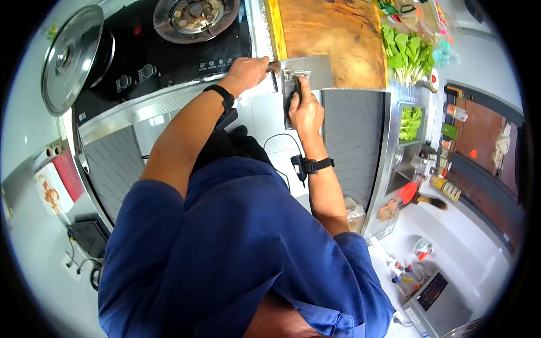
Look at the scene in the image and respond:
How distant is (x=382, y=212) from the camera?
37.35 inches

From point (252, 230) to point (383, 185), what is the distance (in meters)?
0.93

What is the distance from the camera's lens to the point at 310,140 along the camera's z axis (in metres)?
0.42

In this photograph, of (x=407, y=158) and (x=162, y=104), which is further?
(x=407, y=158)

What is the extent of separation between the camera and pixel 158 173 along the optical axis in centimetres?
19.1

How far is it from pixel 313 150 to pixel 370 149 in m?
0.71

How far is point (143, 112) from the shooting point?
423 mm

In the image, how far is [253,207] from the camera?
265mm

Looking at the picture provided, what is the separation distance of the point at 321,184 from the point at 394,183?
174.3 centimetres

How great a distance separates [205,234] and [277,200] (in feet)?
0.46

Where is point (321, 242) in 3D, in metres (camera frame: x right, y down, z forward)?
(0.088, 0.122, 0.247)

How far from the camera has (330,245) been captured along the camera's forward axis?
247mm

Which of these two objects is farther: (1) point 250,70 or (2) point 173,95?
(2) point 173,95

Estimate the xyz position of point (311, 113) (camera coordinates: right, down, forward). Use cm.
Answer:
(11.3, -12.9, 40.4)

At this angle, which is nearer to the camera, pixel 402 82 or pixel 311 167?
pixel 311 167

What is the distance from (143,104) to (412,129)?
129.3 cm

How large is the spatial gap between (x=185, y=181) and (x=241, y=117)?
116.2cm

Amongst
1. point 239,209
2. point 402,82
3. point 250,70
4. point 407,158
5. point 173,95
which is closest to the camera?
point 239,209

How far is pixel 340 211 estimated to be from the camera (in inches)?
15.00

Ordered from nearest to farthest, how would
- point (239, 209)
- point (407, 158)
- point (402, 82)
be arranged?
point (239, 209)
point (402, 82)
point (407, 158)

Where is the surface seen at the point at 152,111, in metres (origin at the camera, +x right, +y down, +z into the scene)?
(-0.350, -0.169, 0.432)

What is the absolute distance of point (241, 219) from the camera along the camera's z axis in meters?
0.24

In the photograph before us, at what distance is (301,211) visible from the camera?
0.988 feet
